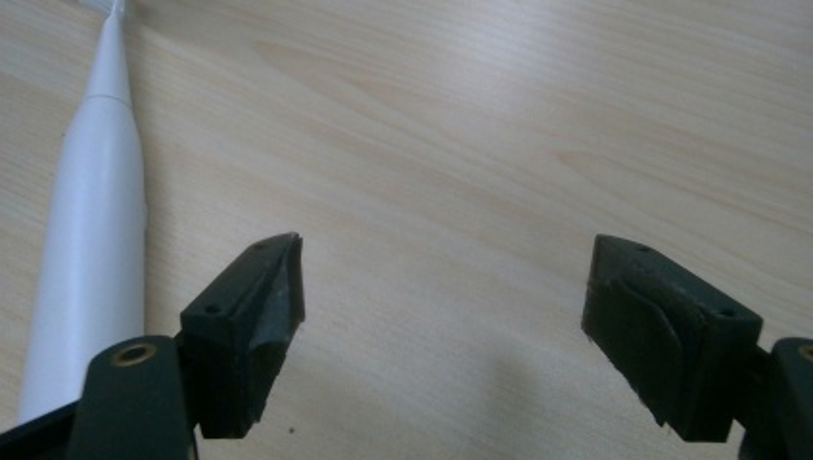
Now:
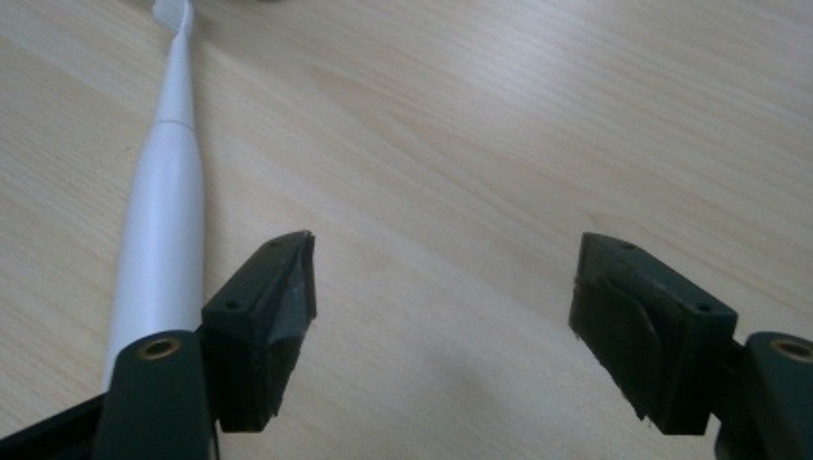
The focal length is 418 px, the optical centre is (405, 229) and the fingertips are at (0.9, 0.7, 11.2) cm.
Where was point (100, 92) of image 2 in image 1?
[31, 84]
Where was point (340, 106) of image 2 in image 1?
[287, 75]
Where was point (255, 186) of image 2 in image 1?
[201, 159]
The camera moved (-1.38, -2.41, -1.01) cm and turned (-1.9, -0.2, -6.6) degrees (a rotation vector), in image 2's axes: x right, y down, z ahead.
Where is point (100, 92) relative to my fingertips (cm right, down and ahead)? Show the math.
Match in image 1: (31, 84)
Lens distortion: small
Without the rotation = (31, 84) rotated by (1.9, 0.2, 6.6) degrees = (49, 26)
Disparity in y = 26 − 92 = -66 px
Pixels from centre = 26 − 229 = -203 px
Depth = (focal length × move down − pixels from centre × move ahead) / disparity = (418 × (-2.41) − (-203) × (-1.01)) / (-66) = (-1007.38 − 205.03) / (-66) = -1212.41 / (-66) = 18.4 cm
Right of the camera = (x − centre x) × depth / focal length = (100 − 405) × 18.4 / 418 = -13.4 cm
Down from the camera = (y − centre y) × depth / focal length = (92 − 229) × 18.4 / 418 = -6.0 cm
From the fingertips = (right, down, depth) − fingertips = (-13.4, -6.0, 18.4) − (0.9, 0.7, 11.2) = (-14.3, -6.7, 7.2) cm
If I closed now, would that point be between the fingertips? no
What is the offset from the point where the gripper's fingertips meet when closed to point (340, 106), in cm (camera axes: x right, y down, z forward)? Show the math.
Match in image 1: (287, 75)
Lens distortion: small
Without the rotation = (287, 75) rotated by (1.9, 0.2, 6.6) degrees = (307, 47)
Disparity in y = 47 − 106 = -59 px
Pixels from centre = 47 − 229 = -182 px
Depth = (focal length × move down − pixels from centre × move ahead) / disparity = (418 × (-2.41) − (-182) × (-1.01)) / (-59) = (-1007.38 − 183.82) / (-59) = -1191.2 / (-59) = 20.2 cm
Right of the camera = (x − centre x) × depth / focal length = (340 − 405) × 20.2 / 418 = -3.1 cm
Down from the camera = (y − centre y) × depth / focal length = (106 − 229) × 20.2 / 418 = -5.9 cm
From the fingertips = (right, down, depth) − fingertips = (-3.1, -5.9, 20.2) − (0.9, 0.7, 11.2) = (-4.0, -6.6, 9.0) cm
If I closed now, would that point be between the fingertips? no
